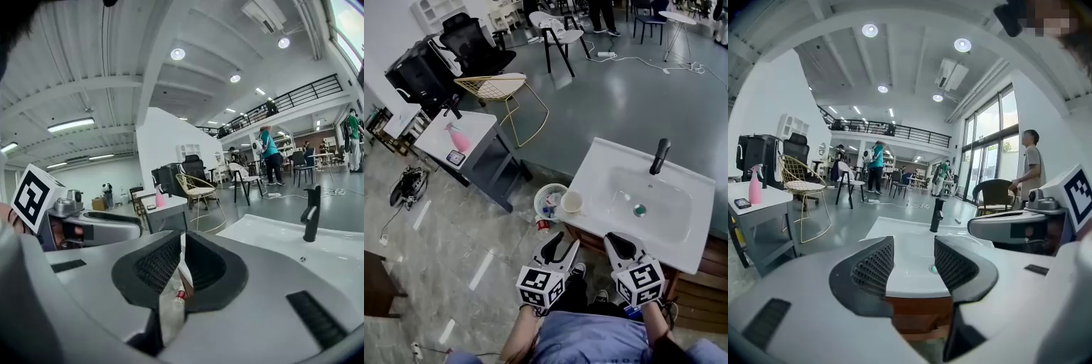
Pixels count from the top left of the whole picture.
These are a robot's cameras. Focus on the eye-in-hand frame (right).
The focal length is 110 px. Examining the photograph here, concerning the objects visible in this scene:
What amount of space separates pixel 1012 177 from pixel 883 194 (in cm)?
372.6

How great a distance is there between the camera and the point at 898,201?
107.66 inches

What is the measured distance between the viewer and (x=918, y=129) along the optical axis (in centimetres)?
597.2

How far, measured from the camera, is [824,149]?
12.899ft

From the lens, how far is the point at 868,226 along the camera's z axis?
4.318ft

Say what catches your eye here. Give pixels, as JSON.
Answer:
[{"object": "wooden cabinet", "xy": [916, 312]}]

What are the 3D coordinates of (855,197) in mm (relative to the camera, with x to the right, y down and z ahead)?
(-1266, 364, 2319)

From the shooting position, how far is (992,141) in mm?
2982

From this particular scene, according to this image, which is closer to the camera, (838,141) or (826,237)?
(826,237)

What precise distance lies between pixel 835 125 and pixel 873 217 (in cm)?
728.9

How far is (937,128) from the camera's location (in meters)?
6.002

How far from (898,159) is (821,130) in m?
4.286

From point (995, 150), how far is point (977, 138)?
4.251ft

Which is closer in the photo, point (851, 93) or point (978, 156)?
point (978, 156)

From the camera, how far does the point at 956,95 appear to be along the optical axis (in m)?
4.263

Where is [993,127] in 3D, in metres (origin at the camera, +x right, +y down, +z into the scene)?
(2.970, -1.986, 2.966)

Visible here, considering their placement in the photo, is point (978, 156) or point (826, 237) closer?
point (826, 237)

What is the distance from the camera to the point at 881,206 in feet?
7.031
